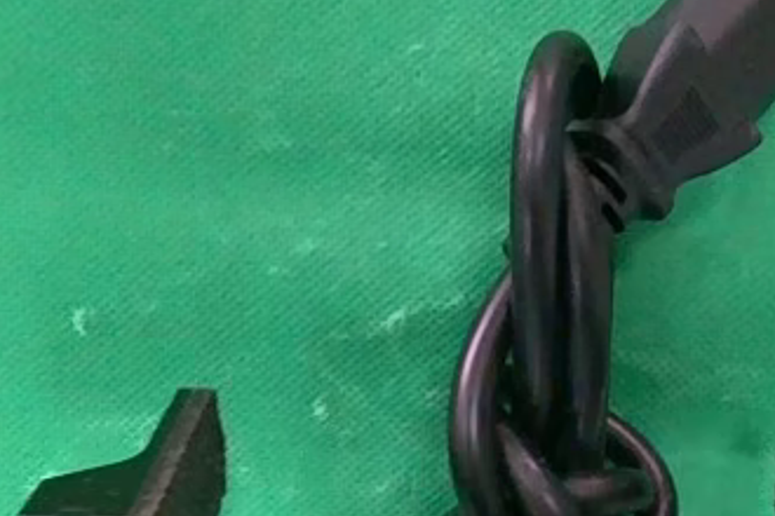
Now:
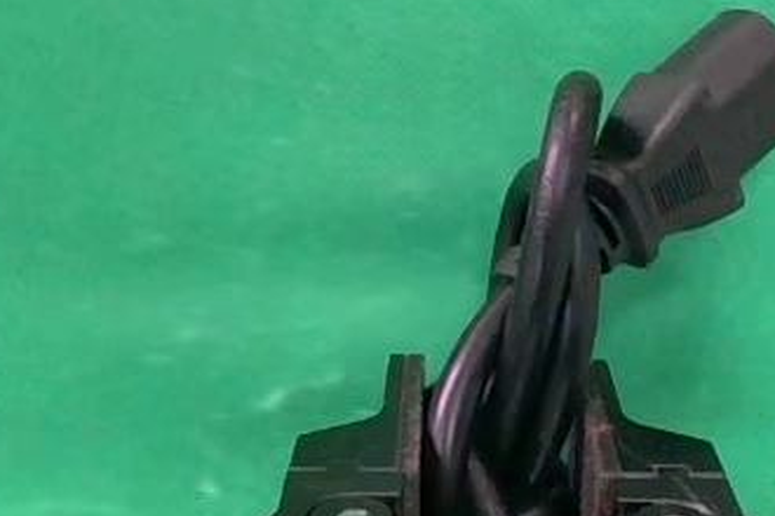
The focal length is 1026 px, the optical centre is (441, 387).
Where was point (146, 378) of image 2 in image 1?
[261, 290]
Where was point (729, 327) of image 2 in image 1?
out of view
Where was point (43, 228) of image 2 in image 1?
[163, 125]
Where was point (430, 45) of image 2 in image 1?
out of view
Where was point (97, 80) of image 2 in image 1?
out of view
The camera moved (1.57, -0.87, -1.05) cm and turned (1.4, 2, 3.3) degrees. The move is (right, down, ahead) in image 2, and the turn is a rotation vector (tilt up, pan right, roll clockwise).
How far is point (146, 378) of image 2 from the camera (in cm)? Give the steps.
In image 1: (261, 290)
Lens distortion: small
With the camera's turn undone = (261, 290) rotated by (-1.4, -2, -3.3) degrees = (220, 326)
Shift in x = 220 - 146 = 74 px
Pixels from centre = 220 - 441 = -221 px
Depth = (focal length * move right - pixels from centre * move ahead) / shift = (1026 * 1.57 - (-221) * (-1.05)) / 74 = (1610.82 - 232.05) / 74 = 1378.77 / 74 = 18.6 cm
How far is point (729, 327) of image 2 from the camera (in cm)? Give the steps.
In image 1: out of view, so can't triangulate
Estimated depth ~ 18.7 cm
